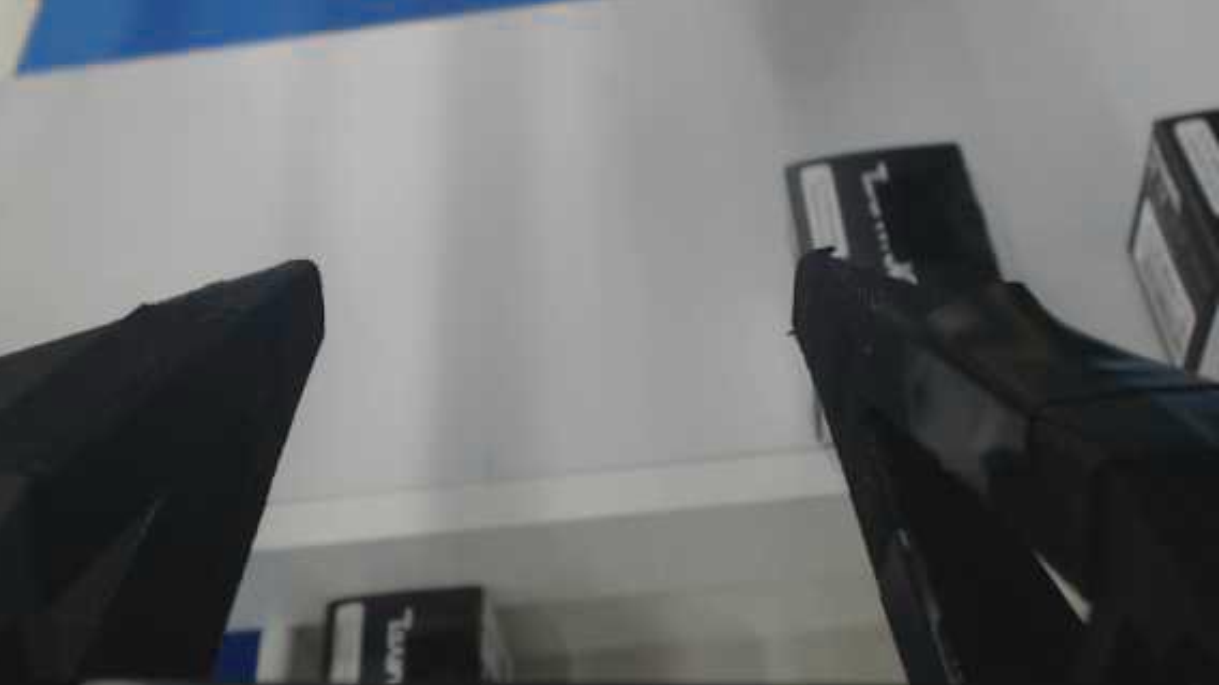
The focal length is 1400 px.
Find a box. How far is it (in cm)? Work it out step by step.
Location: (415, 634)
Edge pixels: (326, 638), (498, 634)
Size in pixels = sqrt((498 - 326)^2 + (638 - 634)^2) = 172 px
Real size: about 4.8 cm
Depth = focal length * real size / size in pixels = 1400 * 4.8 / 172 = 39.1 cm
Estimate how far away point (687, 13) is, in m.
0.517
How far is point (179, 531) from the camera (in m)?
0.126
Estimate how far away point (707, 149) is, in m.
0.466
